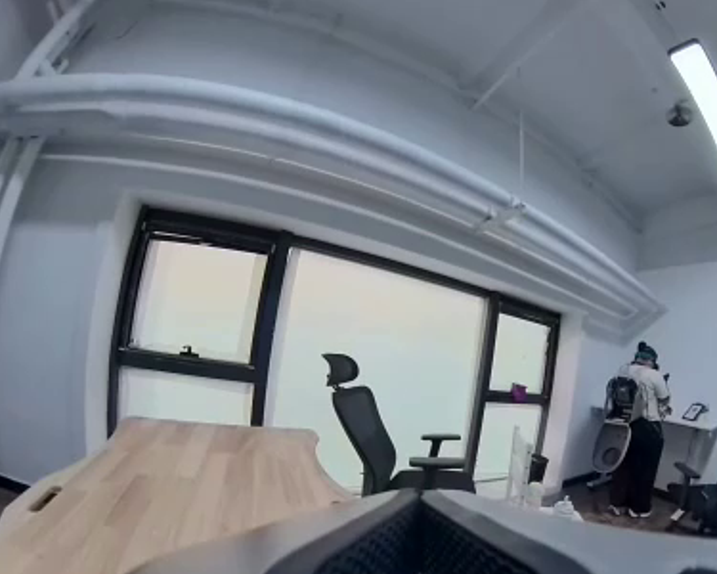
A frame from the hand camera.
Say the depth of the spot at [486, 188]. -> 1.36 m
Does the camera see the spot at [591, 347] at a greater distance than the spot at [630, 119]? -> yes
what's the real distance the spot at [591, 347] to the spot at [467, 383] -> 1.41 m
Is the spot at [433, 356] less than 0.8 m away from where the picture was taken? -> no
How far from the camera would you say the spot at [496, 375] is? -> 2.17 m
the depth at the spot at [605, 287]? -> 1.97 m
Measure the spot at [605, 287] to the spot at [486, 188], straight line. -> 1.67 m
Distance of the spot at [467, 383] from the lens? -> 2.10 m
